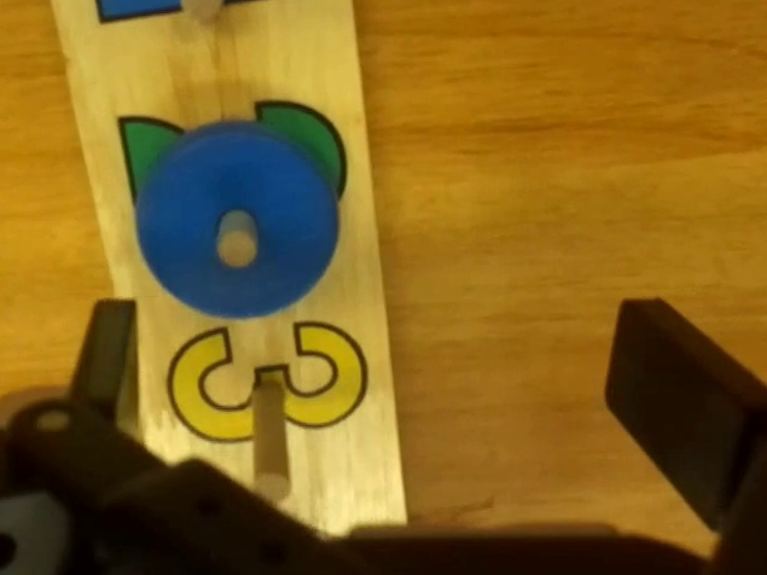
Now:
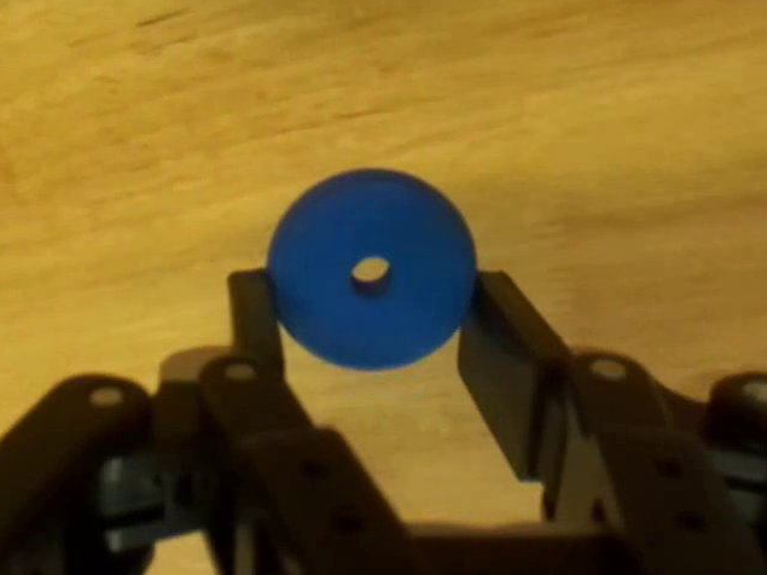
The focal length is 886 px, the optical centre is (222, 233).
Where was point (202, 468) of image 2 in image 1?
on the gripper
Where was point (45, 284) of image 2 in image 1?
out of view
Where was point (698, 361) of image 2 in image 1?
hidden
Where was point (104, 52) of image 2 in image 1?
out of view
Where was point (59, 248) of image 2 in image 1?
out of view
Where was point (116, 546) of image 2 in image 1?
on the gripper
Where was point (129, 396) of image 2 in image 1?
on the gripper
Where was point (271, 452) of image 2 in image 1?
on the gripper
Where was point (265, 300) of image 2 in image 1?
on the gripper
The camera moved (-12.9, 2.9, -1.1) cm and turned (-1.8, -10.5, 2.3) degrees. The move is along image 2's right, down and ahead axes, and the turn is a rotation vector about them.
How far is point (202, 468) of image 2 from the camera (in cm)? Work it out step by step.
Match in image 1: it moves with the camera, so can't triangulate
Depth by eye: about 11.7 cm
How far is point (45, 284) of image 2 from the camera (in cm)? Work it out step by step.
Match in image 1: out of view, so can't triangulate
Depth by eye: about 24.8 cm
